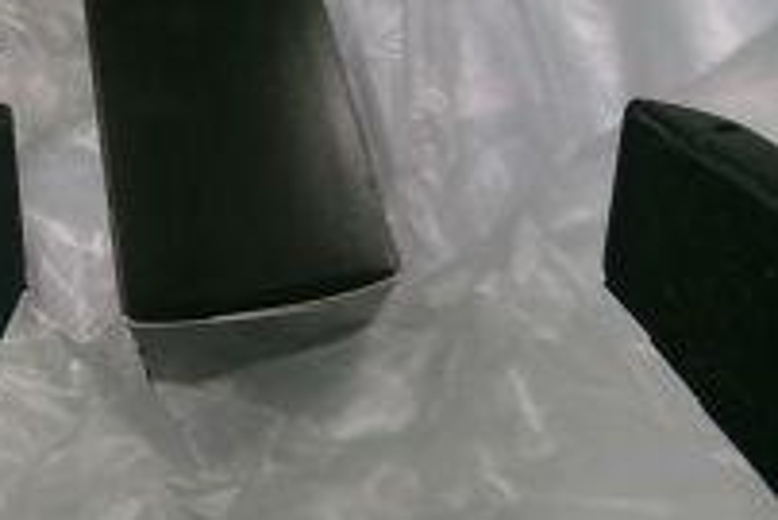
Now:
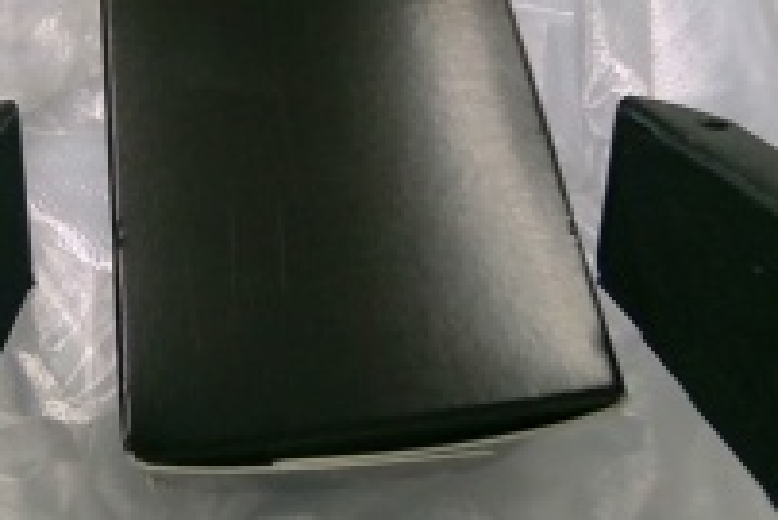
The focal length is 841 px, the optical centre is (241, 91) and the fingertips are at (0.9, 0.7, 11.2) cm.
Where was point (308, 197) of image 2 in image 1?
[223, 172]
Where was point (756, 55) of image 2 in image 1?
[537, 82]
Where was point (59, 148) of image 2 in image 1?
[50, 168]
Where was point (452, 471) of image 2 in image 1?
[326, 364]
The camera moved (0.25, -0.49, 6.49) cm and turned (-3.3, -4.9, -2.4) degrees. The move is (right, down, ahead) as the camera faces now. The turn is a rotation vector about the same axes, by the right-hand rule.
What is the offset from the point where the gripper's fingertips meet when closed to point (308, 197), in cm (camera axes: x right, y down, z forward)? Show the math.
Match in image 1: (223, 172)
Lens distortion: small
Corrected for the turn = (223, 172) rotated by (3.3, 4.9, 2.4) degrees = (293, 124)
Parallax in y = 124 − 197 = -73 px
Pixels from centre = 124 − 91 = 33 px
Depth = (focal length × move down − pixels from centre × move ahead) ÷ parallax = (841 × (-0.49) − 33 × 6.49) ÷ (-73) = (-412.09 − 214.17) ÷ (-73) = -626.26 ÷ (-73) = 8.6 cm
Right of the camera = (x − centre x) × depth ÷ focal length = (308 − 241) × 8.6 ÷ 841 = 0.7 cm
Down from the camera = (y − centre y) × depth ÷ focal length = (197 − 91) × 8.6 ÷ 841 = 1.1 cm
Offset = (right, down, depth) − fingertips = (0.7, 1.1, 8.6) − (0.9, 0.7, 11.2) = (-0.2, 0.4, -2.6) cm
Is that point where the fingertips would close? maybe
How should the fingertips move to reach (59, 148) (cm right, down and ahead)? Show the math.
Match in image 1: (50, 168)
Lens distortion: small
Corrected for the turn = (50, 168) rotated by (3.3, 4.9, 2.4) degrees = (123, 112)
Parallax in x = 123 − 59 = 64 px
Pixels from centre = 123 − 241 = -118 px
Depth = (focal length × move right − pixels from centre × move ahead) ÷ parallax = (841 × 0.25 − (-118) × 6.49) ÷ 64 = (210.25 − (-765.82)) ÷ 64 = 976.07 ÷ 64 = 15.3 cm
Right of the camera = (x − centre x) × depth ÷ focal length = (59 − 241) × 15.3 ÷ 841 = -3.3 cm
Down from the camera = (y − centre y) × depth ÷ focal length = (148 − 91) × 15.3 ÷ 841 = 1.0 cm
Offset = (right, down, depth) − fingertips = (-3.3, 1.0, 15.3) − (0.9, 0.7, 11.2) = (-4.2, 0.3, 4.1) cm
Is that point where the fingertips would close? no
